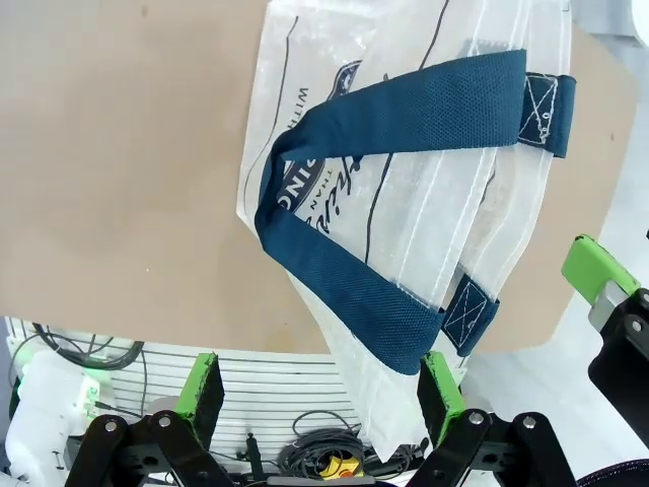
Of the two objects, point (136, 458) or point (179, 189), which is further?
point (179, 189)

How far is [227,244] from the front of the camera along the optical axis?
0.438m

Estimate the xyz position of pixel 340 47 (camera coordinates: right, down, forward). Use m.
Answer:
(0.009, -0.238, 0.358)

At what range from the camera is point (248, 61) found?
34.8 cm

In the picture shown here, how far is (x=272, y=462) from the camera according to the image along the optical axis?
2.890ft

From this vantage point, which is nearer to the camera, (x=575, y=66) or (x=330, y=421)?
(x=575, y=66)

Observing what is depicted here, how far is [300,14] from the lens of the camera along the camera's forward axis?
0.334 meters

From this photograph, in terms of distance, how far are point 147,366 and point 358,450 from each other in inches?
22.50

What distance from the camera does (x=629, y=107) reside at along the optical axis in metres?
0.518

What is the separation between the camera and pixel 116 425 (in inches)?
3.37

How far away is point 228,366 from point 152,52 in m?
0.574

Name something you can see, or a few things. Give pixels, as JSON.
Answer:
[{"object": "bag", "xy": [406, 203]}]

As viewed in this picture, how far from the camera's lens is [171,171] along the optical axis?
0.378 meters

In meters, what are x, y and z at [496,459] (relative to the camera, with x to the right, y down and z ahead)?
(0.048, 0.058, 0.090)

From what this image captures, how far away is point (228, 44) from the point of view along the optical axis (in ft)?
1.092

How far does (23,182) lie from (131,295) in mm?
206

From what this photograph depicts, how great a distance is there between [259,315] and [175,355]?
0.333 m

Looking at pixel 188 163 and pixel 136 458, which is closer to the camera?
pixel 136 458
